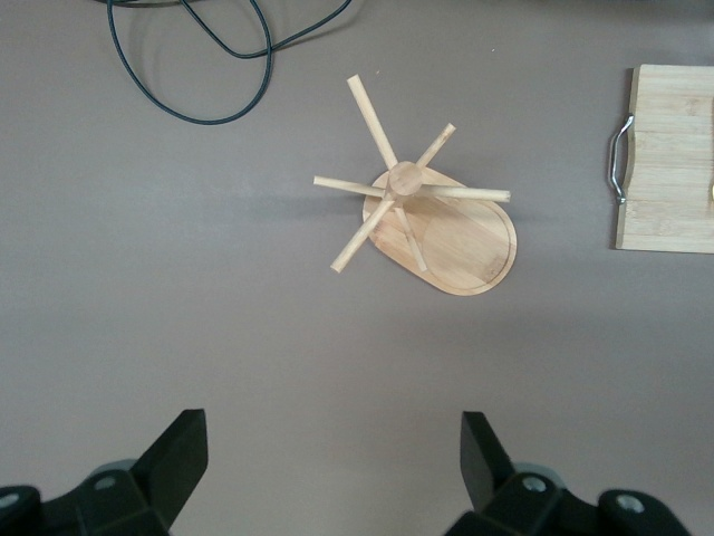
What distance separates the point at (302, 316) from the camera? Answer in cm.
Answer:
61.4 centimeters.
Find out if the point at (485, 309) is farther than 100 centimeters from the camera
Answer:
No.
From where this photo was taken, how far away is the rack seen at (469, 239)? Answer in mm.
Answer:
589 millimeters.
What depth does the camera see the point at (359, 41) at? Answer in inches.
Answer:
22.7 inches.
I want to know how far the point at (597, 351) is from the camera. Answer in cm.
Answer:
60.8 centimeters.
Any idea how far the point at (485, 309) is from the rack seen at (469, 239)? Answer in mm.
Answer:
103 millimeters.
